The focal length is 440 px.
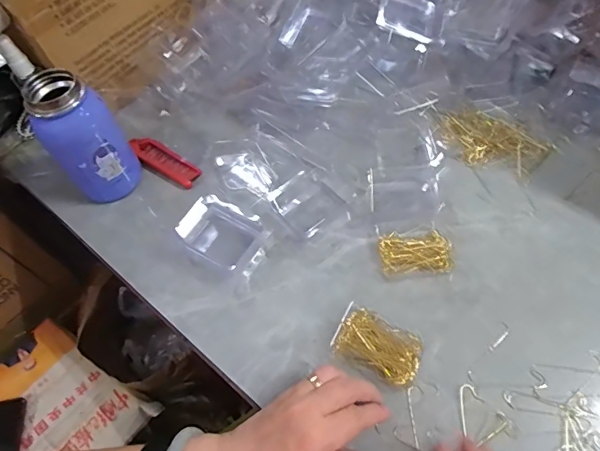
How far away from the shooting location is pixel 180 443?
1.101ft

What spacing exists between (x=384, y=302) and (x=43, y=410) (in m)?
0.570

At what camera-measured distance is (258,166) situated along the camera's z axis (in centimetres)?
51.3

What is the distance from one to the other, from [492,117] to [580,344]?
0.274 meters

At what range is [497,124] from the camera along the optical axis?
519 mm

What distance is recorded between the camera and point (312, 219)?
1.578 ft

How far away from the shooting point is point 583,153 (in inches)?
19.49

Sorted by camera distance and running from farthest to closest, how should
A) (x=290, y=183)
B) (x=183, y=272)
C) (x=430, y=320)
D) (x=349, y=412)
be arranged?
(x=290, y=183), (x=183, y=272), (x=430, y=320), (x=349, y=412)

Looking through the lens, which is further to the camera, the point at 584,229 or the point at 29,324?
the point at 29,324

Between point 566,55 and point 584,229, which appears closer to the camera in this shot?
point 584,229

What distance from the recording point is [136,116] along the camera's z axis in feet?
2.081

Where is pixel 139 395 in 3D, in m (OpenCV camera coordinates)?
(-0.244, 0.259, 0.666)

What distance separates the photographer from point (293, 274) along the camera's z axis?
1.474 feet

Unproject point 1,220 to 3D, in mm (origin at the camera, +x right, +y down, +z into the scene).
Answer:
(-437, -8, 642)

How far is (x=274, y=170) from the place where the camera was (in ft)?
1.675

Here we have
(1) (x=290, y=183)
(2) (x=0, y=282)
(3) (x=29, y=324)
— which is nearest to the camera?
(1) (x=290, y=183)

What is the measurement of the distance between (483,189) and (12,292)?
2.370 feet

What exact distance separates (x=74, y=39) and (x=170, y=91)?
13.2cm

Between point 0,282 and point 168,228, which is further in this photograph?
point 0,282

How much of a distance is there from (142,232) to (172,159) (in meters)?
0.099

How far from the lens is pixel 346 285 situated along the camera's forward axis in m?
0.437

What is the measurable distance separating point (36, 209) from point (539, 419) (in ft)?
3.293

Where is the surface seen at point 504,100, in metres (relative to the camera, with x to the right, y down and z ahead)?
(0.248, -0.152, 0.526)
